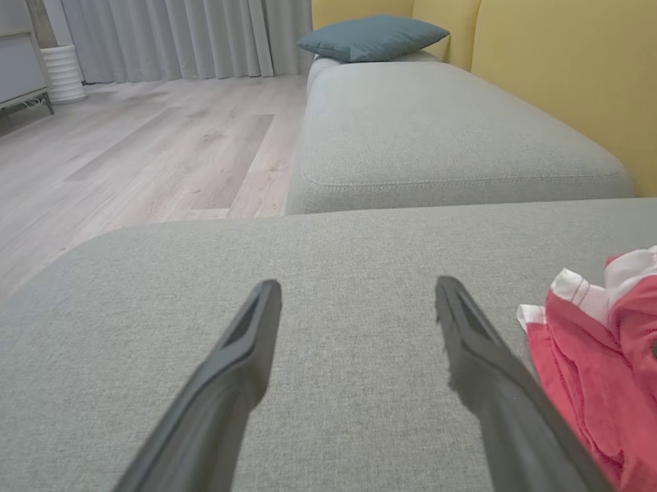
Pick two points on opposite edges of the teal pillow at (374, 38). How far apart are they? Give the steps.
True size ≈ 64.6 cm
Edges: (299, 42), (447, 35)
Size in pixels = √((447 − 299)² + (42 − 35)²) = 148 px
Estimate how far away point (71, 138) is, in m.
2.02
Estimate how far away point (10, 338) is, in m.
0.29
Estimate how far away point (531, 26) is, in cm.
101.6
